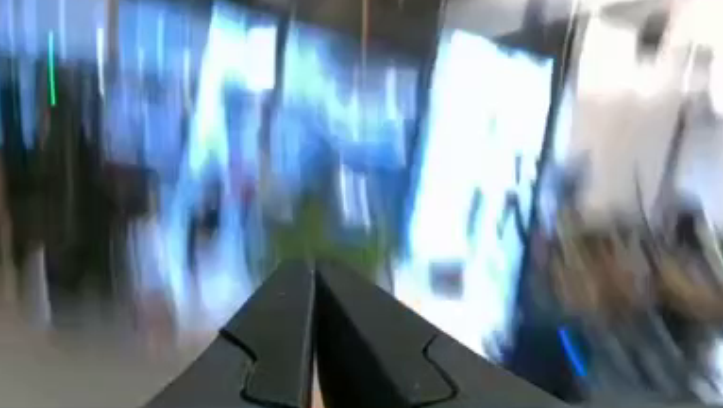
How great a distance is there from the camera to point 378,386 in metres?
0.070

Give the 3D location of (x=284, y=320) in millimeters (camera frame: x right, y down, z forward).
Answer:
(-10, 15, 78)

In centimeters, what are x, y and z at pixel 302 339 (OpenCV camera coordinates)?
(-0.7, 1.6, 7.4)

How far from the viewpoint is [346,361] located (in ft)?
0.274

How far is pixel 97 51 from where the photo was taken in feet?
4.047

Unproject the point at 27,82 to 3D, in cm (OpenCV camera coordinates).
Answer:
(-69.9, -25.5, 119.2)

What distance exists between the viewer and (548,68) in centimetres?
184.5

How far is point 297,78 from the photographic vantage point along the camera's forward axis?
4.834 feet

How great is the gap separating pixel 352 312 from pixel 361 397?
0.011 m

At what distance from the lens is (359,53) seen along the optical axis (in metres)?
1.513

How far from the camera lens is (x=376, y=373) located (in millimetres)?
71

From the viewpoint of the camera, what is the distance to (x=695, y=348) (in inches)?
127.20

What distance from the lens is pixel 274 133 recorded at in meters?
1.502

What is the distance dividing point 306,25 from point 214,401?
144.0 cm
